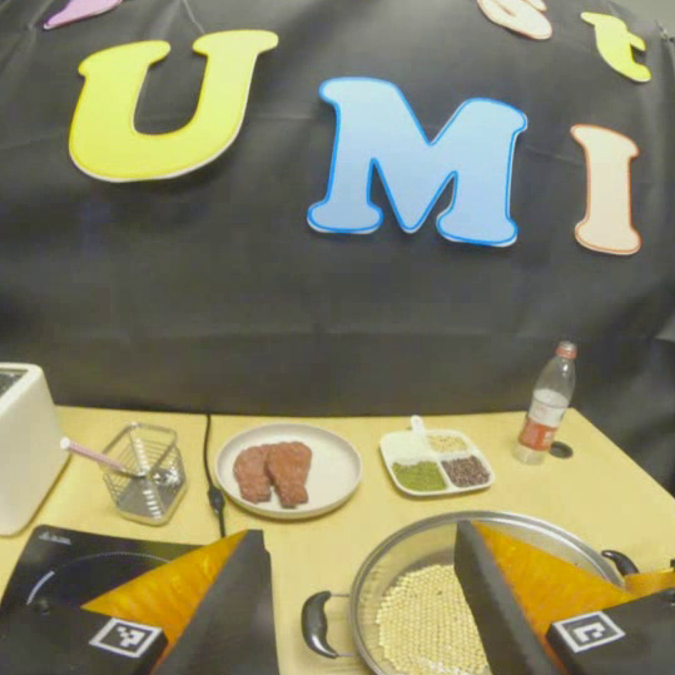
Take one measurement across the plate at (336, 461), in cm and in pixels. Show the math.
Physical size ~ 21.4 cm
Edges: (214, 471), (361, 471)
Apparent size = 361 - 214 = 147 px
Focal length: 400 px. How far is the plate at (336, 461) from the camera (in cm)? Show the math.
Distance from the camera = focal length * physical size / apparent size = 400 * 21.4 / 147 = 58.2 cm
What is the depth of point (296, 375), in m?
0.677
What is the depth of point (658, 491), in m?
0.507
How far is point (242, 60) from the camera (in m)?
0.460
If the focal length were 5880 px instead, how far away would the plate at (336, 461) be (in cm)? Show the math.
Distance from the camera = focal length * physical size / apparent size = 5880 * 21.4 / 147 = 856.0 cm
